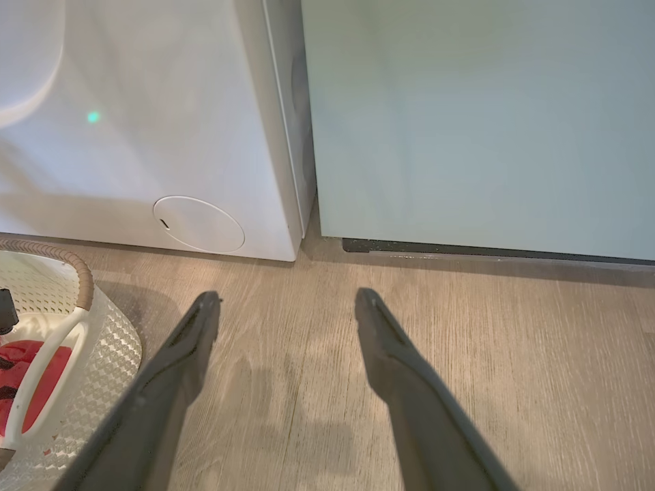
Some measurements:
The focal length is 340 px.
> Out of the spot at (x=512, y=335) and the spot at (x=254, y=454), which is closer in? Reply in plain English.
Looks like the spot at (x=254, y=454).
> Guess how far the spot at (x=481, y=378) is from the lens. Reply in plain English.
It's roughly 37.9 cm from the lens.
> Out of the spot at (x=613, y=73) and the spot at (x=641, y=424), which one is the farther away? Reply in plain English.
I think the spot at (x=641, y=424).
